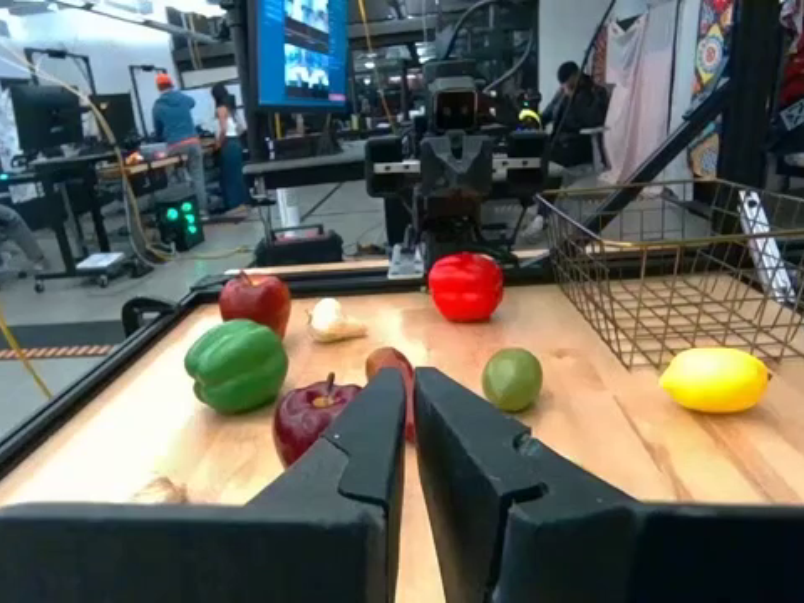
the small green fruit seen at column 510, row 374 side relative to gripper (left/right)	right
the yellow lemon seen at column 714, row 379 horizontal side vs hand	right
the yellow lemon seen at column 714, row 379 distance along gripper axis (m)	0.266
forward reach from the gripper tips to the small green fruit seen at column 510, row 374 (m)	0.298
